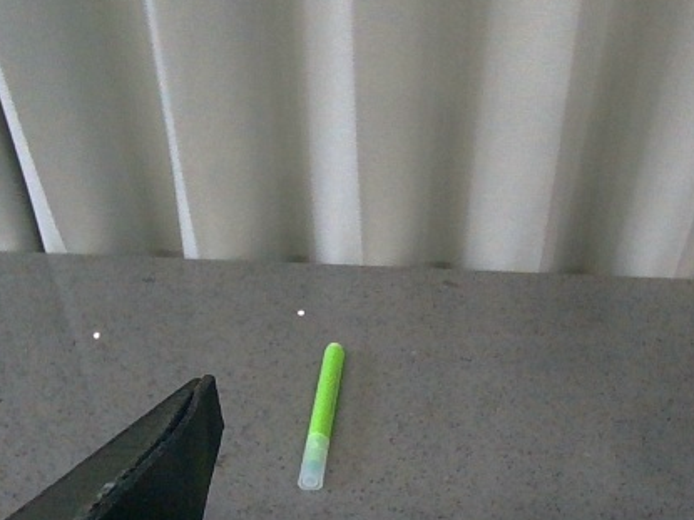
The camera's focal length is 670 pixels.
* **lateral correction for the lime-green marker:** left
